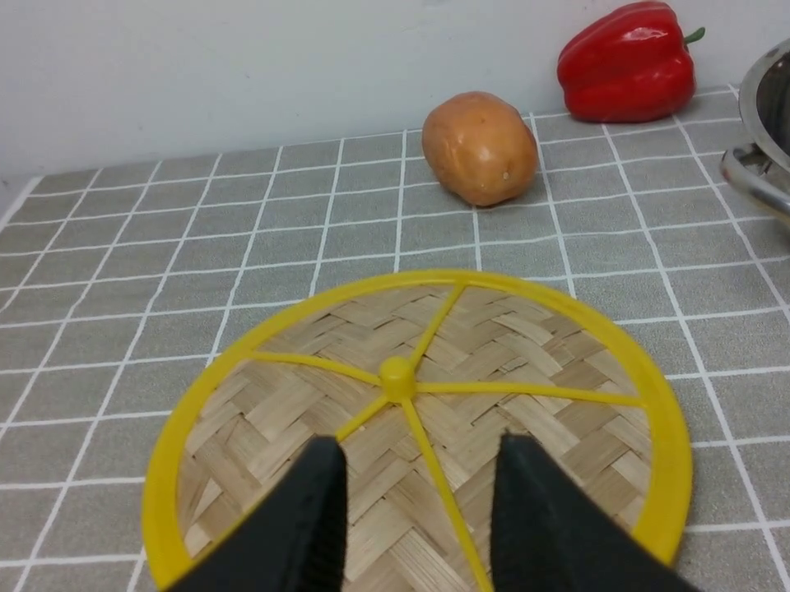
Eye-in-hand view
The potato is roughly 60 millimetres across.
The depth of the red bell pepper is 481 millimetres.
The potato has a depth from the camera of 425 millimetres.
